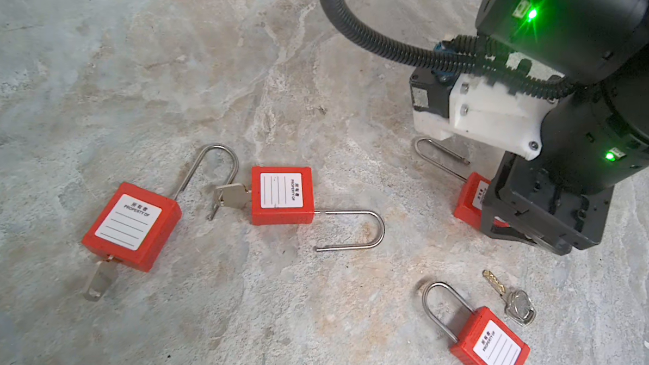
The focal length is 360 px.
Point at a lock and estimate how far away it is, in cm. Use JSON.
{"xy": [488, 347], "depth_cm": 26.8}
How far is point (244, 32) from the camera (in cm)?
35.5
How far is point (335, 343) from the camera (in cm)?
26.2
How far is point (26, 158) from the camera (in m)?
0.260
